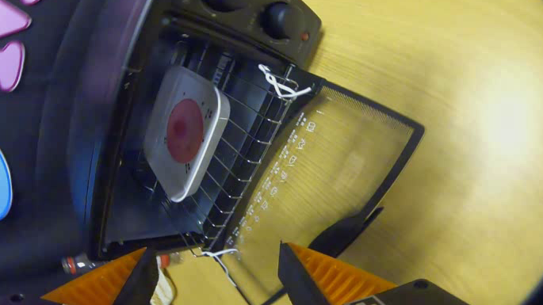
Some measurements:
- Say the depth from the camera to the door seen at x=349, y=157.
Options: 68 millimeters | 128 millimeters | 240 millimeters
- 240 millimeters
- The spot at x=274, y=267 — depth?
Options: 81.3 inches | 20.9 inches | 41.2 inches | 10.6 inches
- 10.6 inches
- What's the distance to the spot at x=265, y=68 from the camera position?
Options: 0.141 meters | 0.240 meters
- 0.240 meters
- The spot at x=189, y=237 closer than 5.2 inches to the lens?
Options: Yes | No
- No
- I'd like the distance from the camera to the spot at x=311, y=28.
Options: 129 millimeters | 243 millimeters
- 243 millimeters
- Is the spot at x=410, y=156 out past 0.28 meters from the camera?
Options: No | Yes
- No
